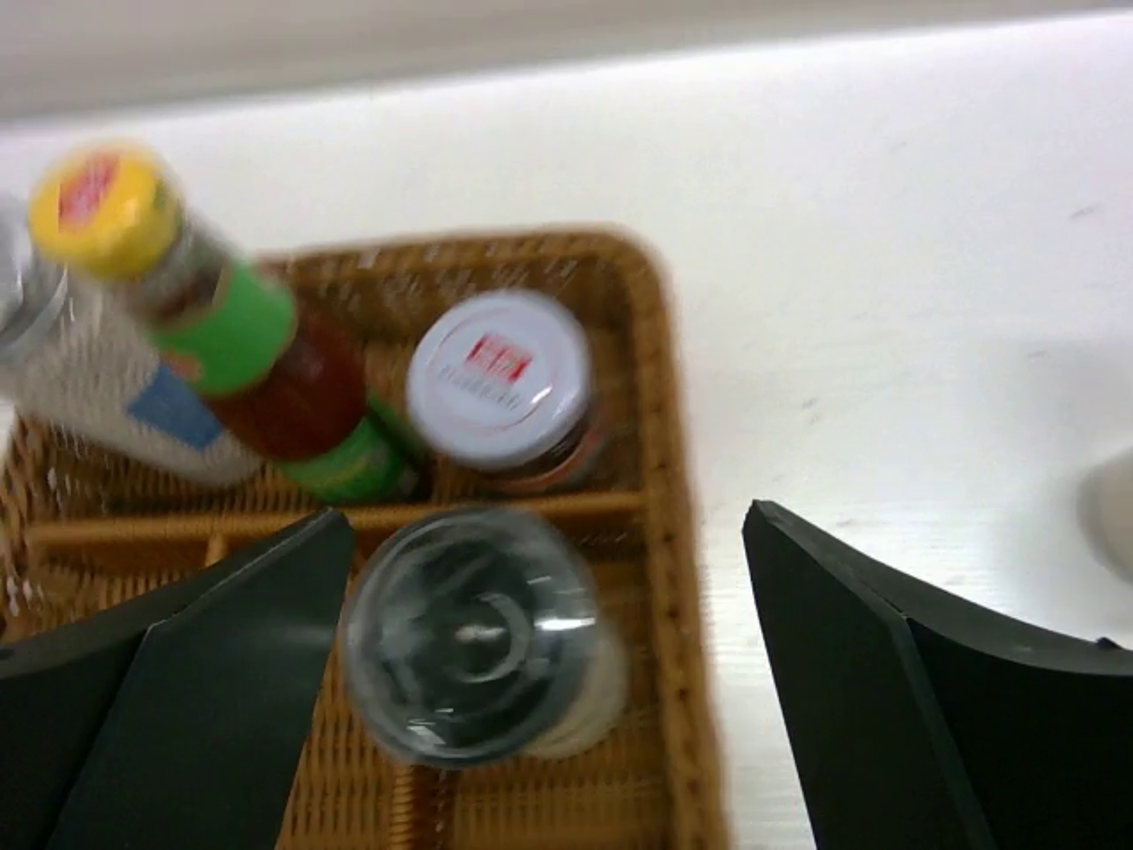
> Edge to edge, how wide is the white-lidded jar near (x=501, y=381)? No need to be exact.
6 centimeters.
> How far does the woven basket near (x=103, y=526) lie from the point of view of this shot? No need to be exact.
28 centimeters.
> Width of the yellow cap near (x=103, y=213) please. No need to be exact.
3 centimeters.
